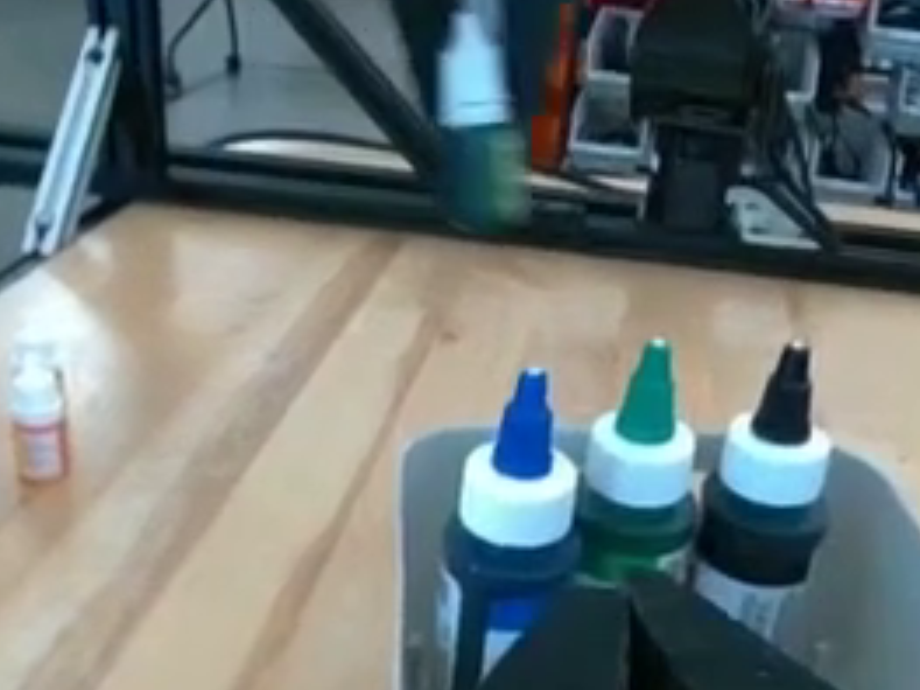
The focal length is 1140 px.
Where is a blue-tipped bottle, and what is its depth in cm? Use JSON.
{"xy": [508, 544], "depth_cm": 26.9}
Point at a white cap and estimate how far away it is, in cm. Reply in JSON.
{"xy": [771, 474], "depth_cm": 29.3}
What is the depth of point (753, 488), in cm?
29.5
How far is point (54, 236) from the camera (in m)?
0.65
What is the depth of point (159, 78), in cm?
71.5
